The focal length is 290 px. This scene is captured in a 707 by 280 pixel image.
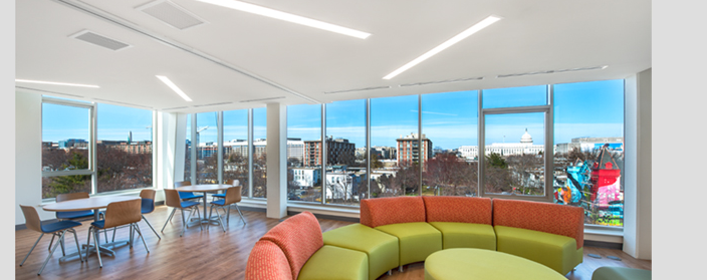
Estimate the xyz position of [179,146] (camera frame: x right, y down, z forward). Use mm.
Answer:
(-4613, 188, 7264)

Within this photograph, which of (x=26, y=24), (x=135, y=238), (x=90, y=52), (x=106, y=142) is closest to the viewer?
(x=26, y=24)

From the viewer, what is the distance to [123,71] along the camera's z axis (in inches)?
138

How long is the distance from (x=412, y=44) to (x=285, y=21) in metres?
1.19

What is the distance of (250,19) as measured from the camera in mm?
2270

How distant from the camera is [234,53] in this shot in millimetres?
2987

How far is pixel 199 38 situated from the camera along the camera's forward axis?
2.59 meters

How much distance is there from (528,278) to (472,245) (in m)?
1.28

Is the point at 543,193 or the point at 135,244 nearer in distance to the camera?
the point at 135,244

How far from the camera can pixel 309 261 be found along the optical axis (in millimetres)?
2397

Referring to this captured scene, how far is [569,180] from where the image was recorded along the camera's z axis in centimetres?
475

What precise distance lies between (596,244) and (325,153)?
464 cm

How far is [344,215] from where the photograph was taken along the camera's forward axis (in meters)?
5.66

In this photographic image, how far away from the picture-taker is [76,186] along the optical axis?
554 cm

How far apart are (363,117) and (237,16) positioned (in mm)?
3794

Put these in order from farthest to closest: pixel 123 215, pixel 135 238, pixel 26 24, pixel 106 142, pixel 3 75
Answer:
pixel 106 142, pixel 135 238, pixel 123 215, pixel 26 24, pixel 3 75

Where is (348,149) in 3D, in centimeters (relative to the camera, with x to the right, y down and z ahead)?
(-15, 22, 595)

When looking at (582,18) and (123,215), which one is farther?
(123,215)

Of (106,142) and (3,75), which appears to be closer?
(3,75)

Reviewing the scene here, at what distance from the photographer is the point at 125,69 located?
3.43m

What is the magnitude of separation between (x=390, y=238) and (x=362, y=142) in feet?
9.42

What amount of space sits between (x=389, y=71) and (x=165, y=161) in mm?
6609

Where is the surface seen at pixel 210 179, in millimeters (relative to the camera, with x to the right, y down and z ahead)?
(-3734, 1037, 7129)
